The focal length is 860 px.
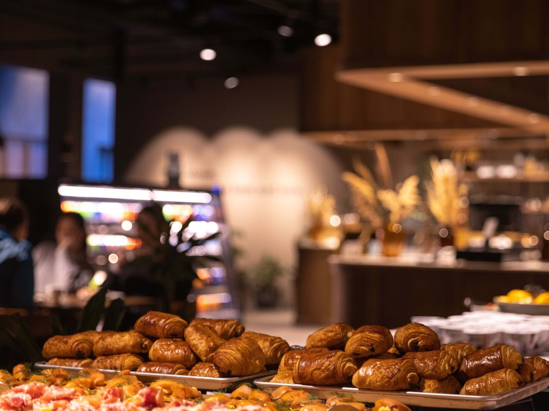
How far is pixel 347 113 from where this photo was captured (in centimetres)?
894

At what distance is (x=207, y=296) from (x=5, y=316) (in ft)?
13.7

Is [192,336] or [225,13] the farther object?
[225,13]

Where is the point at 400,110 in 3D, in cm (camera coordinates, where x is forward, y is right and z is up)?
(875, 129, 97)

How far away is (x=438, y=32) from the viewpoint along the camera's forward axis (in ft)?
16.6

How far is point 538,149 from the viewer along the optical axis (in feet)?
39.5

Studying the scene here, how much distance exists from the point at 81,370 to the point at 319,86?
23.3ft

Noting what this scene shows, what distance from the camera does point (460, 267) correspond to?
6.67m

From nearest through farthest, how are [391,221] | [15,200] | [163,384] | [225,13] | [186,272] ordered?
1. [163,384]
2. [186,272]
3. [15,200]
4. [391,221]
5. [225,13]

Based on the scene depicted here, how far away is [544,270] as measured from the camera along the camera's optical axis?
6253 mm

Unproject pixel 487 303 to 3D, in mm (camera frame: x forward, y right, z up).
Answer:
(5369, 1329, -612)

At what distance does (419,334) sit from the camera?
214 cm

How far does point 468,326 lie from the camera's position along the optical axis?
108 inches

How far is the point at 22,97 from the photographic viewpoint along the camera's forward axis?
13.6 metres

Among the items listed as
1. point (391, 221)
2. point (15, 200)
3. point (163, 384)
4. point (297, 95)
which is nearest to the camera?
point (163, 384)

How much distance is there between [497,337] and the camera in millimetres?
2612

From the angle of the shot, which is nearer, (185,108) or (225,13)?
(225,13)

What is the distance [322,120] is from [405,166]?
14.1 ft

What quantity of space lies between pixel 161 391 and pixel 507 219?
597 centimetres

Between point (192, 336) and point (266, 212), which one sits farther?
point (266, 212)

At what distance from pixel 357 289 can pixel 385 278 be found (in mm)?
283

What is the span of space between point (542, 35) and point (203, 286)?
16.8 feet

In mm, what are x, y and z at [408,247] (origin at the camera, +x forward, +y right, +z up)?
(11532, 1802, -568)
